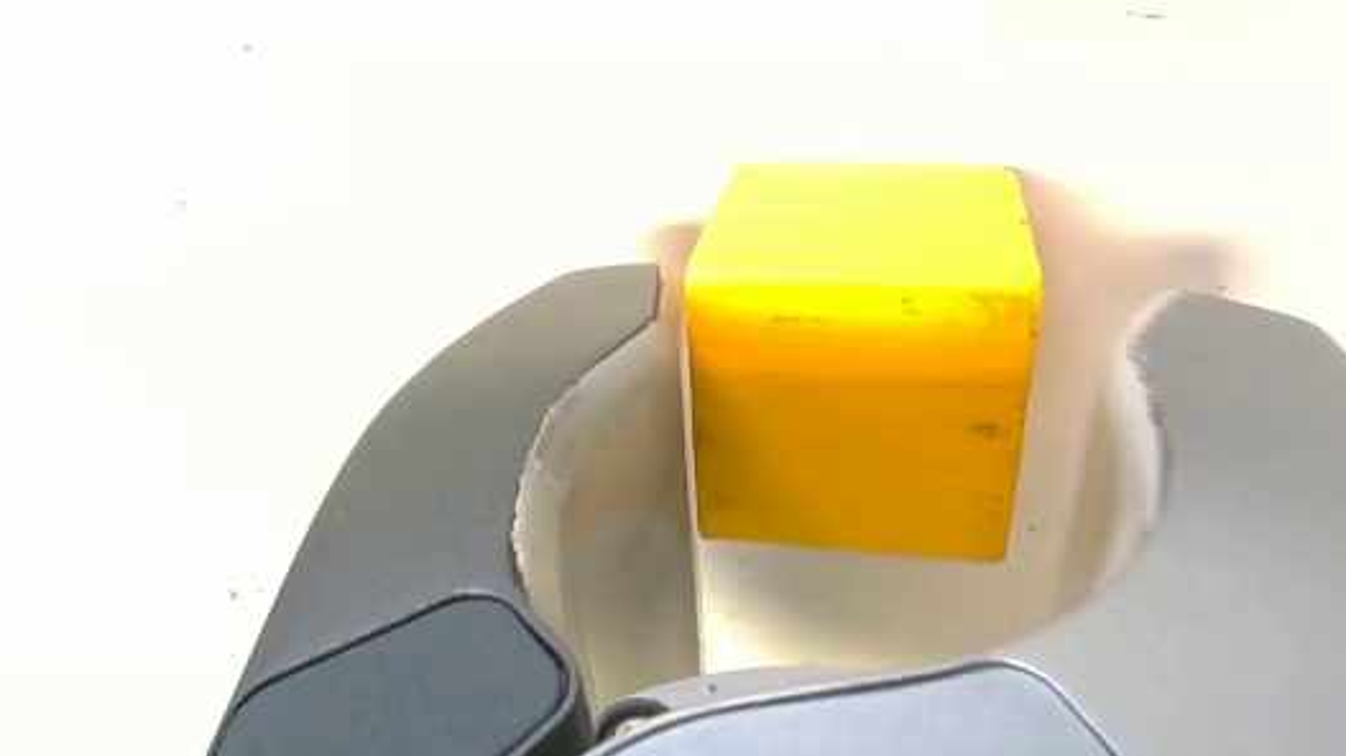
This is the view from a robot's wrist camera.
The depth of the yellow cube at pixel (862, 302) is 10.0cm.
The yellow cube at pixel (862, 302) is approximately 3.5cm in width.
